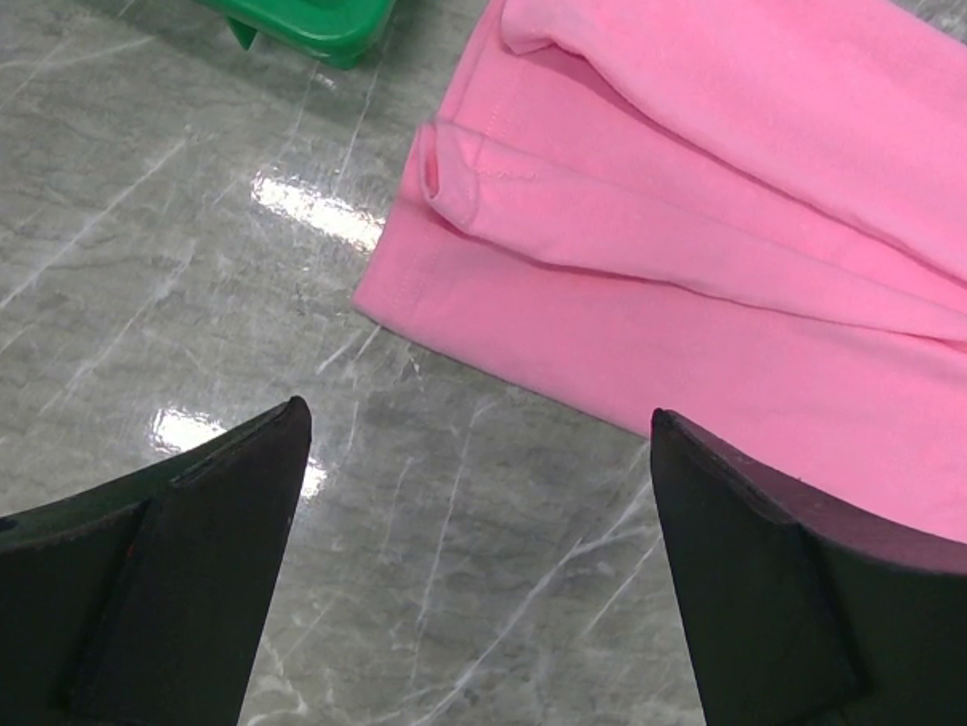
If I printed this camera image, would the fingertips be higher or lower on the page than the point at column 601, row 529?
Higher
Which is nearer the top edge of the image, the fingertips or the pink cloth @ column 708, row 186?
The pink cloth @ column 708, row 186
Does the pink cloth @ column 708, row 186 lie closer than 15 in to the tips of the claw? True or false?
True
